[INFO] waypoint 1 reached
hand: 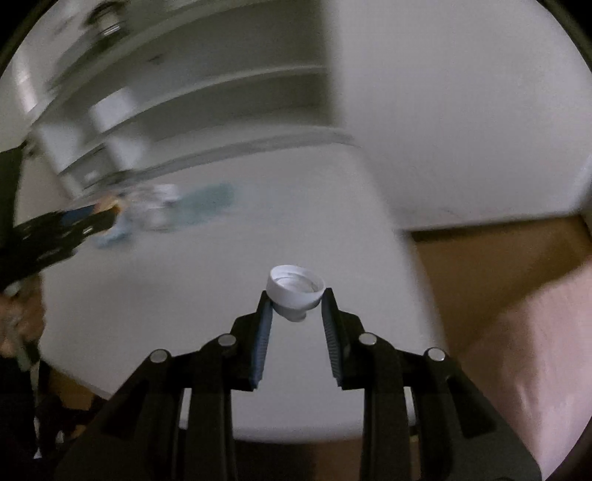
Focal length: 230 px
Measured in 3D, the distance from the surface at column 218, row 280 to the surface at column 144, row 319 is 10 centimetres.
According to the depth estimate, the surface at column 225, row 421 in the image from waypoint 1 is 4 centimetres from the camera.
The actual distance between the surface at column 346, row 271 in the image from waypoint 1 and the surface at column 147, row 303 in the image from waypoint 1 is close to 22 centimetres.
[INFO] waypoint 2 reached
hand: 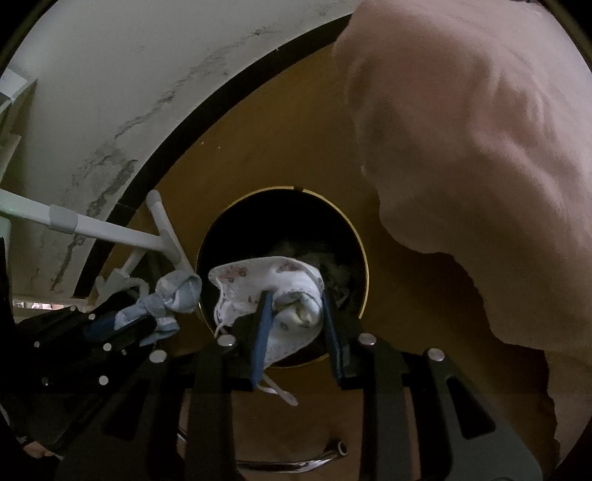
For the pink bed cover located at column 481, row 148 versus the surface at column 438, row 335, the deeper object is the surface at column 438, row 335.
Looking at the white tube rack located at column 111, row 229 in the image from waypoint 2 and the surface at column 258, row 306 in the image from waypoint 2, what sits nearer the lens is the surface at column 258, row 306 in the image from waypoint 2.
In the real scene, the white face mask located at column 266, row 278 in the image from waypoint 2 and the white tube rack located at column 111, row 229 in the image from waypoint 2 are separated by 49 centimetres, point to point.
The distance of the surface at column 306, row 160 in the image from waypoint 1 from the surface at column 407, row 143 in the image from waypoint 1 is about 44 centimetres.
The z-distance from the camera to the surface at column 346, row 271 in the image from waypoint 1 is 21 centimetres.
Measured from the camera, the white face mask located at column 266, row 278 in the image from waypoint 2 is 12 centimetres away.
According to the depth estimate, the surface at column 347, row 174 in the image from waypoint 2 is 53 centimetres from the camera.
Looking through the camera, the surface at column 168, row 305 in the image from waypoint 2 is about 14 centimetres away.
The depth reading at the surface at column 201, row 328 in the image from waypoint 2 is 55 centimetres.
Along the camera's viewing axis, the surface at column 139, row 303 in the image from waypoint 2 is 14 centimetres out.
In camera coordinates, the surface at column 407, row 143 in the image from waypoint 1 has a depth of 58 centimetres.
